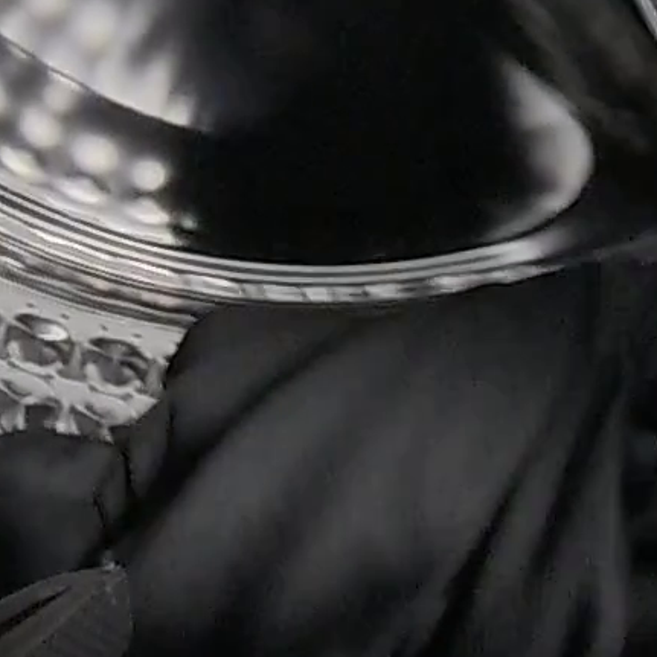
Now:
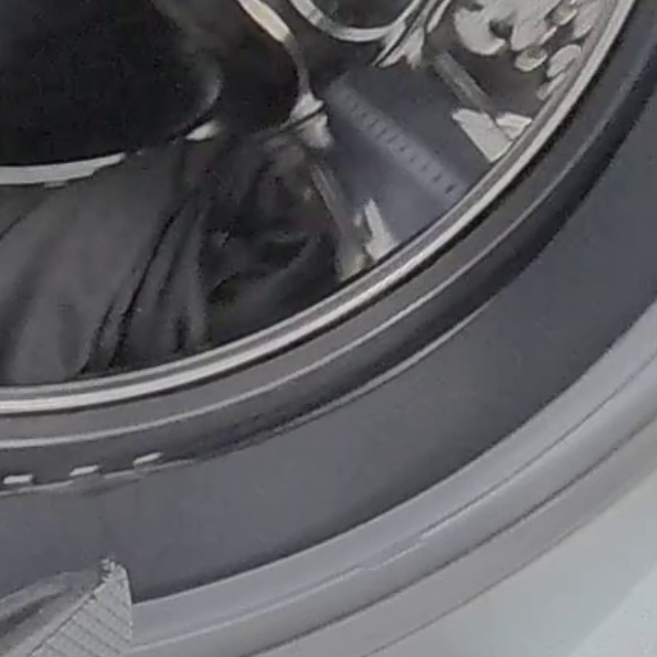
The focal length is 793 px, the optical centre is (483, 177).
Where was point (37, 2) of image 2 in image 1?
[342, 2]
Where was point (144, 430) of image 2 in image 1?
out of view
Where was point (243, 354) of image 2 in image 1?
out of view
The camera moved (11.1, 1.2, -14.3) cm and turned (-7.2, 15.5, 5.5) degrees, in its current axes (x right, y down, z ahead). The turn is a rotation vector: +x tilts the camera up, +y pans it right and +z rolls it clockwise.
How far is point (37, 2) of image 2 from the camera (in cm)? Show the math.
Same point in image 1: (342, 2)
Lens distortion: too large to triangulate
Estimated depth ≈ 35.8 cm
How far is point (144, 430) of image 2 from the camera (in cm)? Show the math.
Same point in image 1: out of view, so can't triangulate
Estimated depth ≈ 22.8 cm
